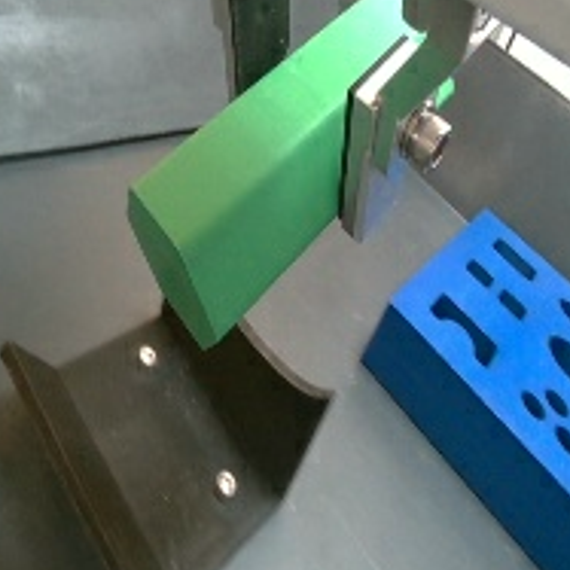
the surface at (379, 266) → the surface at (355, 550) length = 228 mm
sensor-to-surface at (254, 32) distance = 147 mm
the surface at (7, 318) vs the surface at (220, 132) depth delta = 153 mm
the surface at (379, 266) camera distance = 461 mm
